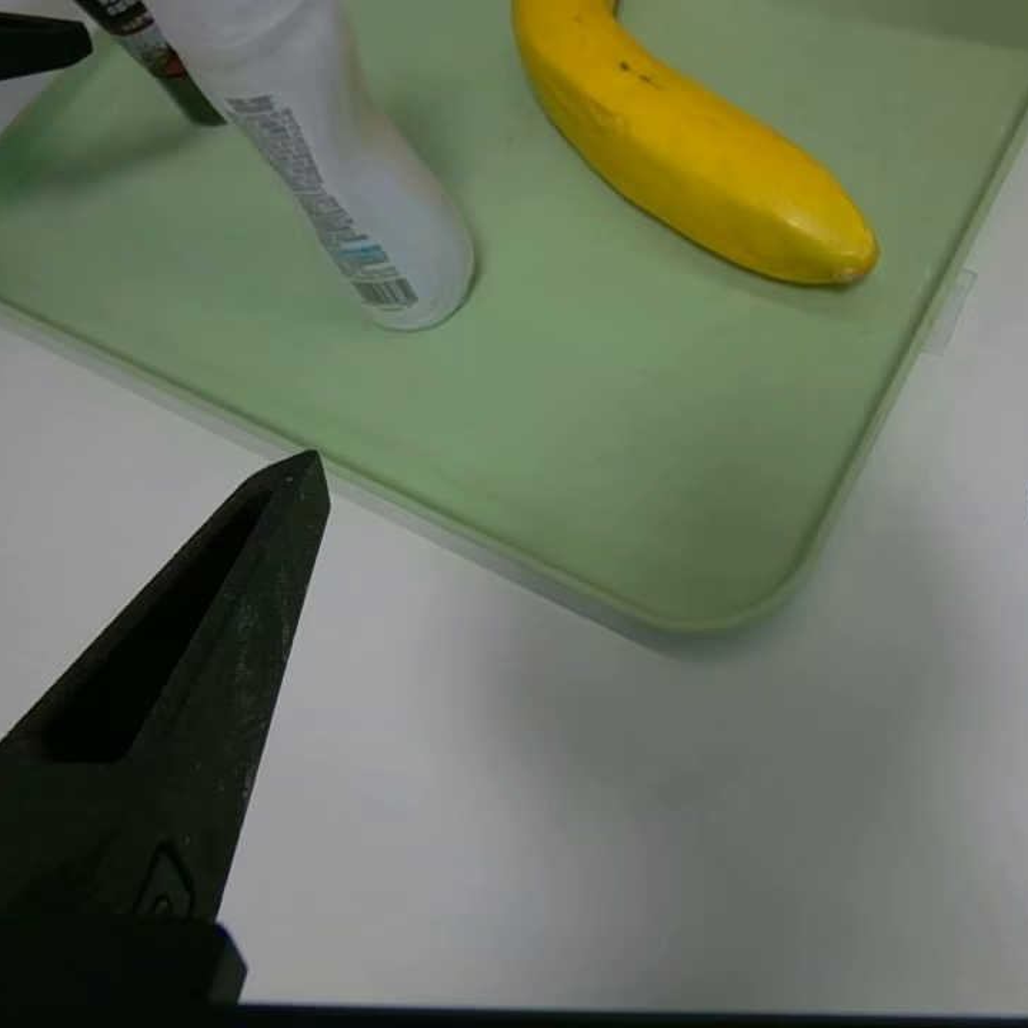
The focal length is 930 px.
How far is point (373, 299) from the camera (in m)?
0.292
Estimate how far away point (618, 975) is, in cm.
22.1
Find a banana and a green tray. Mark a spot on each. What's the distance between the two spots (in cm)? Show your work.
Banana: pixel (713, 173), depth ~ 26.2 cm
Green tray: pixel (624, 423), depth ~ 27.6 cm
Gap across the image ~ 7.4 cm
Depth gap = 27.6 - 26.2 = 1.4 cm
Straight-line distance = sqrt(gap across the image**2 + depth gap**2) = sqrt(7.4**2 + 1.4**2) = 7.5 cm
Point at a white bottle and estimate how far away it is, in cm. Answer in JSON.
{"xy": [263, 47], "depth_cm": 20.8}
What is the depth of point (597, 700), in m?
0.248
